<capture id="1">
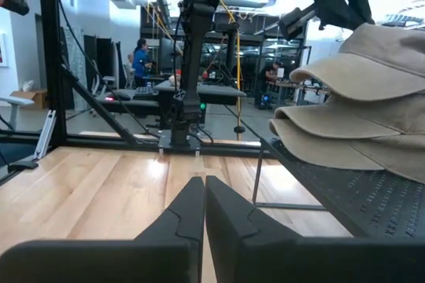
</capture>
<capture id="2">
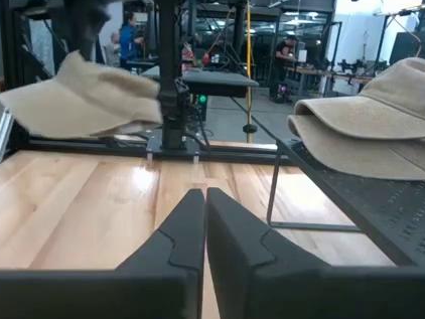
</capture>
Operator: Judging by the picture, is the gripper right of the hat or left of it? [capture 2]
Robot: Left
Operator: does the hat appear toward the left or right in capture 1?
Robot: Right
